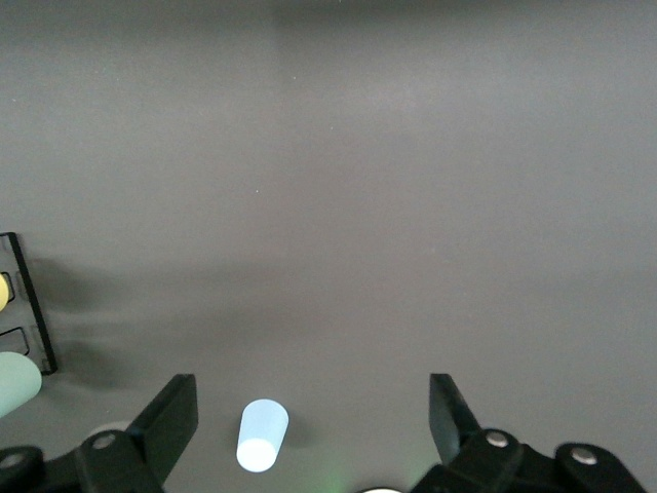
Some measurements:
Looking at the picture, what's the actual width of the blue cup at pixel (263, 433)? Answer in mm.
Something like 68 mm.

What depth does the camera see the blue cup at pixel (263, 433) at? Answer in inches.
22.8 in.

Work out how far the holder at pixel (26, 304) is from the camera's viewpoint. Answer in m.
Around 0.595 m.

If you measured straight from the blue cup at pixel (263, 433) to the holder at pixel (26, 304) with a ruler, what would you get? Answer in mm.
It comes to 408 mm.

